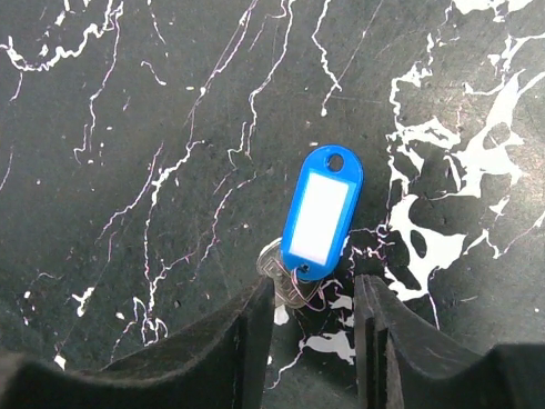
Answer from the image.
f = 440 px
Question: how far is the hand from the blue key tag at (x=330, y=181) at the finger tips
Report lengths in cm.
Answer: Approximately 3.5 centimeters.

